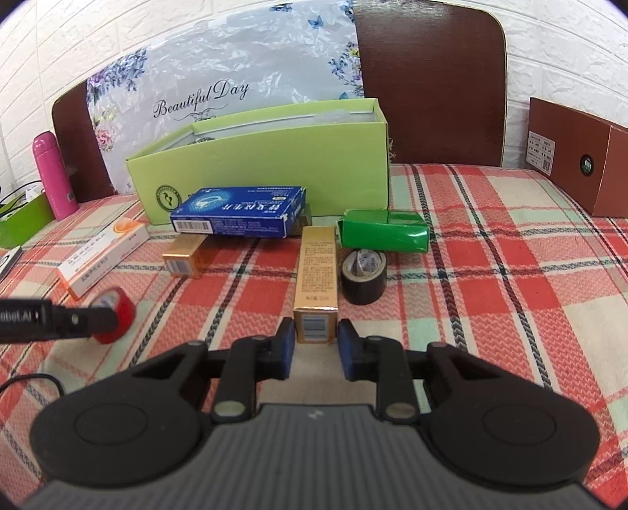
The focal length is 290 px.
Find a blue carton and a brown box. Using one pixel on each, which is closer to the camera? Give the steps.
Blue carton: at (256, 211), depth: about 21.5 cm
Brown box: at (317, 273), depth: about 15.2 cm
Compare the depths: 15.2 < 21.5
Closer to the camera: brown box
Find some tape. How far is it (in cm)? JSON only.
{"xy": [363, 271], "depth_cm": 18.6}
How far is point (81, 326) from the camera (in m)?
0.136
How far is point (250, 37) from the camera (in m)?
0.307
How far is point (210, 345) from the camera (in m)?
0.167
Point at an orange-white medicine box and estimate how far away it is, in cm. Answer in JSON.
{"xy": [112, 245], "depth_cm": 25.3}
